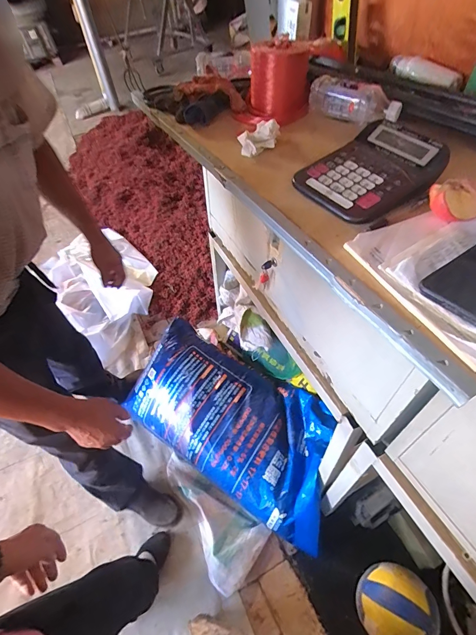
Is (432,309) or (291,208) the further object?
(291,208)

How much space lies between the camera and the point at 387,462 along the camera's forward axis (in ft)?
2.19

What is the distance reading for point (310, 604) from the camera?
1.00m

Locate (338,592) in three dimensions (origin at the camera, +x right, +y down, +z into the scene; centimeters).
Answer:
(29.9, 81.7, 99.8)

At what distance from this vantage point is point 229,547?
3.452 feet

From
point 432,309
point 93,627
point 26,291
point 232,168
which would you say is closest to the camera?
point 432,309

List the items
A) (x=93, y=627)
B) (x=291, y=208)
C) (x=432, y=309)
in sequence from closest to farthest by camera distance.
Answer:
(x=432, y=309) < (x=291, y=208) < (x=93, y=627)

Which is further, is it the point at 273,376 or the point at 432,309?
the point at 273,376

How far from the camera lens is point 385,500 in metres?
1.07

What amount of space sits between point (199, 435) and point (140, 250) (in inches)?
47.15

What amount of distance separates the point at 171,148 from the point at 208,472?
220.5 centimetres

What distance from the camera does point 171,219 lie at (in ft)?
6.45

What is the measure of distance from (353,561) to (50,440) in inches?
37.16

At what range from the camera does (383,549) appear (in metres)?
1.01

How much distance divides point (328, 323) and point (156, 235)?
1445 millimetres

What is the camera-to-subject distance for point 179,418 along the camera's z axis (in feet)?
3.81

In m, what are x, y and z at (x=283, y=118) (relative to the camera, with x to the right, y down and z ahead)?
(0.089, -0.387, 0.652)

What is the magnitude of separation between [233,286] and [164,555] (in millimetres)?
918

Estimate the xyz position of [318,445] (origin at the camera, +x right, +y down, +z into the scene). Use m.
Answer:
(0.254, 0.404, 1.059)

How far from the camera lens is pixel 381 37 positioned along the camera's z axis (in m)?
0.72

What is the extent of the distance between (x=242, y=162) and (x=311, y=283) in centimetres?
28.1

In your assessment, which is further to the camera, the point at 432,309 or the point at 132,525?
the point at 132,525

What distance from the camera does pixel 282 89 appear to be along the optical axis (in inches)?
23.66
